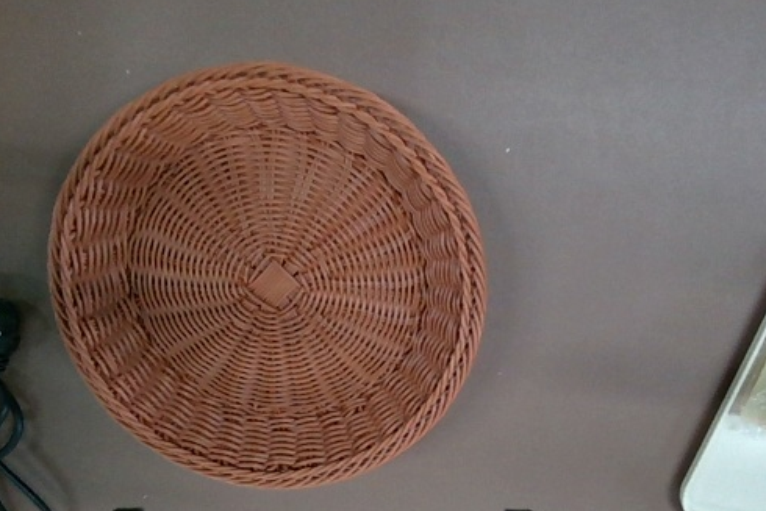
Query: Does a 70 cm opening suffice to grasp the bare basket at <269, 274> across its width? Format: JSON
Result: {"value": true}
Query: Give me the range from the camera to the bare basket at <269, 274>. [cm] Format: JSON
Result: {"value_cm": 44.5}
